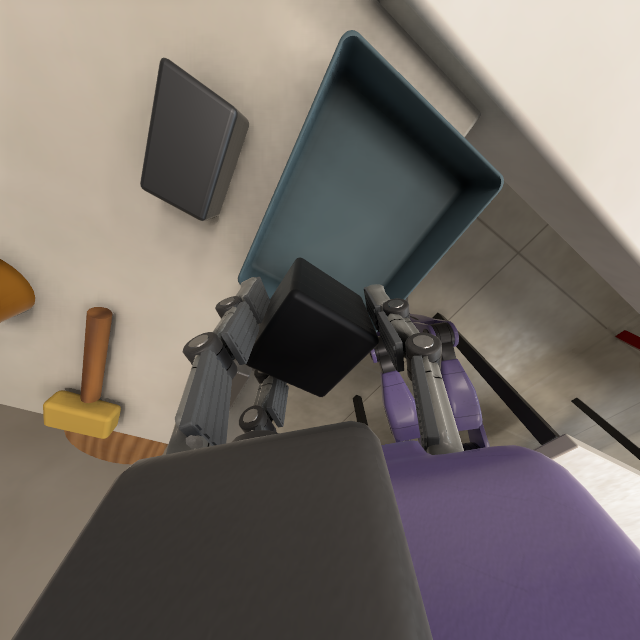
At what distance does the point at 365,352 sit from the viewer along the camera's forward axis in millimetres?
131

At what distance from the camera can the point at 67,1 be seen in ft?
0.591

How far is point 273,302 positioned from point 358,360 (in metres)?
0.065

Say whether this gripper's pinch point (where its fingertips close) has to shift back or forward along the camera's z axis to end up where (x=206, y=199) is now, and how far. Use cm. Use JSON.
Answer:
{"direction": "forward", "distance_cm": 6.0}

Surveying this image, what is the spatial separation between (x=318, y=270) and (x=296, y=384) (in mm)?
78

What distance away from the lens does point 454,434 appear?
7.2 cm

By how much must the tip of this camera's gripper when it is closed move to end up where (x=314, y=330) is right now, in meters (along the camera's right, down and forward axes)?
(-0.004, 0.003, -0.033)

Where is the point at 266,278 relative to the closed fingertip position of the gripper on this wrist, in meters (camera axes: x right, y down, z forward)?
(-0.071, -0.057, 0.140)

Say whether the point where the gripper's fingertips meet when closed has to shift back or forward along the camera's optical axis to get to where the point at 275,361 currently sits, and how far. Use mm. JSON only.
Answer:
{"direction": "back", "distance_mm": 22}

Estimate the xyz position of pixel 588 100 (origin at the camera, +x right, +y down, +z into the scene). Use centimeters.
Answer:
(23.9, -19.6, 20.1)

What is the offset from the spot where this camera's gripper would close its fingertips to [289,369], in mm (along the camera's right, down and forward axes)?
(-20, 28, -18)

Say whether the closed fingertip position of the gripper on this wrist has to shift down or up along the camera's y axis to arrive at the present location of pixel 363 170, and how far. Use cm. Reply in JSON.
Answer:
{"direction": "up", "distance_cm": 16.5}

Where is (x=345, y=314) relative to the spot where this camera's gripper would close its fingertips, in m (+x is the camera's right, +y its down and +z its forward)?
(0.013, -0.005, -0.029)

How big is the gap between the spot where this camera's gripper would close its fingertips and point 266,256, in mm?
175

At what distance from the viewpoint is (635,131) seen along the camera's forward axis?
214 mm

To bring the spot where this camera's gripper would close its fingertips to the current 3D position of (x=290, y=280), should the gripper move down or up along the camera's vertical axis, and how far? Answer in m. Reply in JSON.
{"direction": "up", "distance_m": 0.025}

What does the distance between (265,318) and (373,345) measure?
6.8 cm

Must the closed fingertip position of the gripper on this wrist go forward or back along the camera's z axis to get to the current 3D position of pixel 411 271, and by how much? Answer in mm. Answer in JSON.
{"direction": "forward", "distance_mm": 122}

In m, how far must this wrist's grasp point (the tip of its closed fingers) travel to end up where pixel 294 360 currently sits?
0.035

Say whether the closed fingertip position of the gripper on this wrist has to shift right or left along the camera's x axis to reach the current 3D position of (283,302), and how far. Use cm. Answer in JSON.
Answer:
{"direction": "left", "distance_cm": 2.0}
